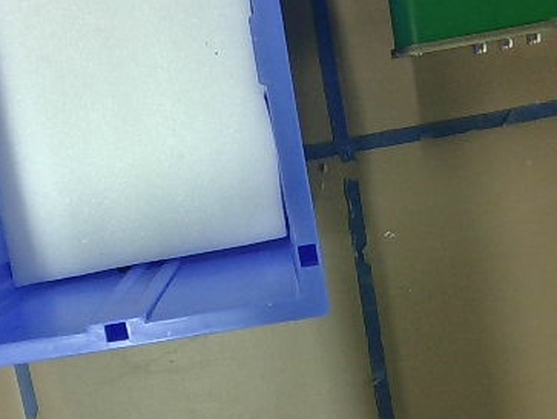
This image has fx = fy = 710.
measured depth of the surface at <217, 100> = 42.7cm
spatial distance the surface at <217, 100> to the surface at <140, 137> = 5.2cm
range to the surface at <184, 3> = 42.0cm
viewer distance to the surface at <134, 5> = 42.0cm
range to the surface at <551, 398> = 47.8cm
